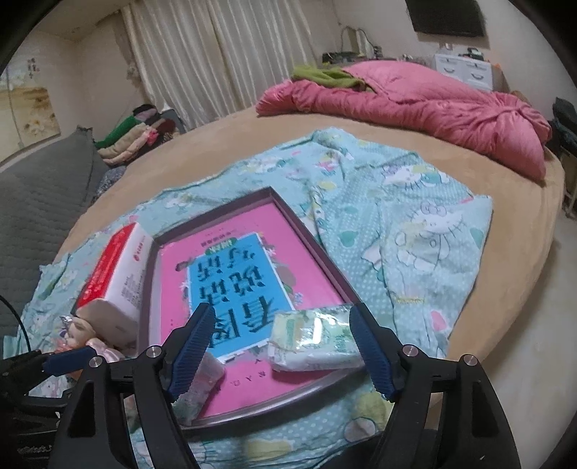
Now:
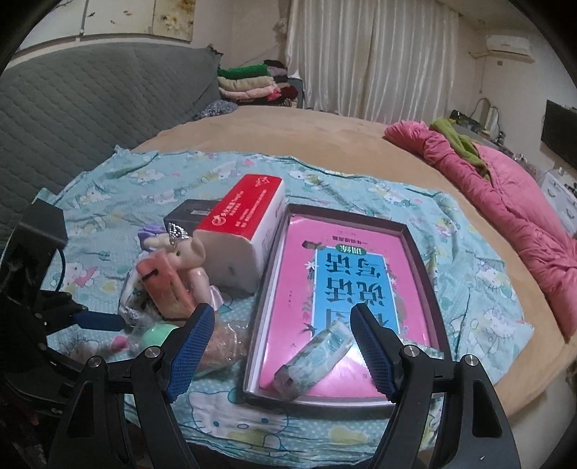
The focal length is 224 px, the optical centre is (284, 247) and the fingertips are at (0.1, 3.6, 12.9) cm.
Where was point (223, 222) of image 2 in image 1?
[89, 294]
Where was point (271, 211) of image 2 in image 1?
[127, 259]
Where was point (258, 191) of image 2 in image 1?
[115, 247]
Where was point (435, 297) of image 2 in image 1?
[320, 242]
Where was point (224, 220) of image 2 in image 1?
[90, 291]
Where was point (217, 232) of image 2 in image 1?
[85, 305]
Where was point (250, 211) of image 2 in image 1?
[105, 271]
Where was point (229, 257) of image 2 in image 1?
[108, 319]
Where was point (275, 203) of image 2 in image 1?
[131, 248]
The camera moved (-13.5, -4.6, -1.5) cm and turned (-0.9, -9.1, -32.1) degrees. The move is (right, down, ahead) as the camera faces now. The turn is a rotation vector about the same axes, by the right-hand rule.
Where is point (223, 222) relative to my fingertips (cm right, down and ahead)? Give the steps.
In image 1: (89, 294)
Lens distortion: too large to triangulate
Depth by eye: about 24.4 cm
Right of the camera: about -6.9 cm
Down from the camera: about -2.7 cm
Offset = (right, down, depth) - fingertips = (-6.9, -2.7, 24.4) - (0.1, 3.6, 12.9) = (-7.0, -6.3, 11.5) cm
Between the fingers? no
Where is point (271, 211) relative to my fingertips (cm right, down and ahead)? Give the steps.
In image 1: (127, 259)
Lens distortion: too large to triangulate
Depth by eye: about 29.5 cm
Right of the camera = (x - centre x) * depth / focal length = (271 - 284) * 29.5 / 224 = -1.7 cm
Down from the camera = (y - centre y) * depth / focal length = (211 - 247) * 29.5 / 224 = -4.7 cm
Offset = (right, down, depth) - fingertips = (-1.7, -4.7, 29.5) - (0.1, 3.6, 12.9) = (-1.8, -8.3, 16.6) cm
Between the fingers? no
